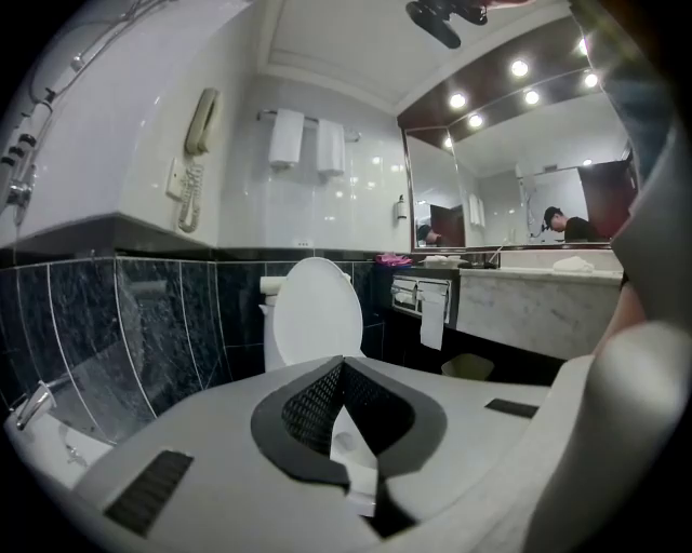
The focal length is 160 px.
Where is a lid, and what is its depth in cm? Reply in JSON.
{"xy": [318, 318], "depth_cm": 61.9}
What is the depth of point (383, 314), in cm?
104.8
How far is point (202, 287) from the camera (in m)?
0.470
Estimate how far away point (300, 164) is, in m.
0.756
